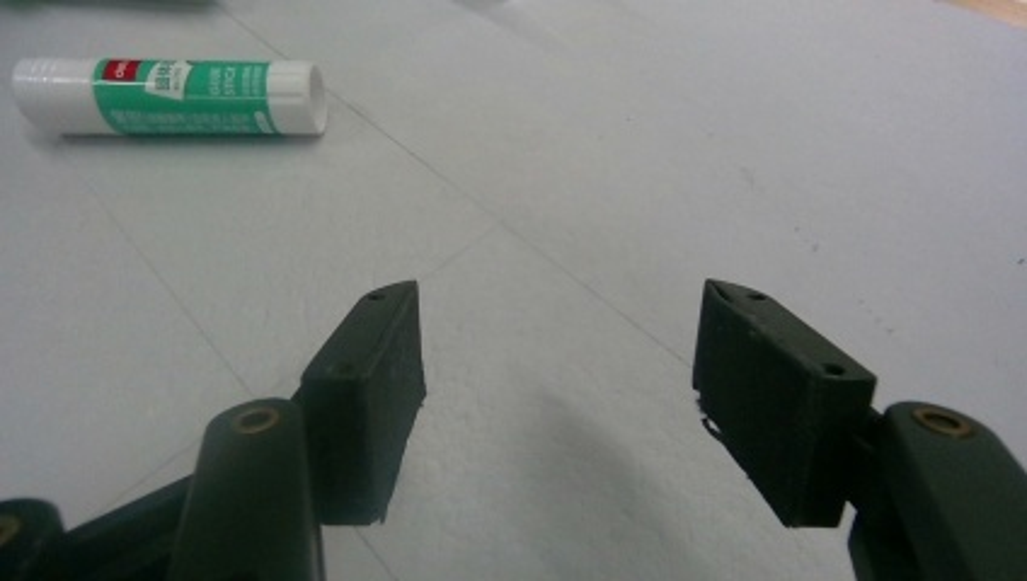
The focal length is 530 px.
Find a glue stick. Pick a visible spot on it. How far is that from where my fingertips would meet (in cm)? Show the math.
Where the fingertips would meet: pixel (553, 330), depth ~ 11.2 cm
Glue stick: pixel (81, 95), depth ~ 17.4 cm
Forward = object depth - fingertip depth = 17.4 - 11.2 = 6.2 cm
Right of the fingertips ~ -15.2 cm
Down from the fingertips ~ -7.4 cm
Distance = sqrt(forward**2 + right**2 + down**2) = sqrt(6.2**2 + (-15.2)**2 + (-7.4)**2) = 18.0 cm
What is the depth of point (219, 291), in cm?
15.6
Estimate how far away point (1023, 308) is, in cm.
16.9
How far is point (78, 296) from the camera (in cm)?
15.3
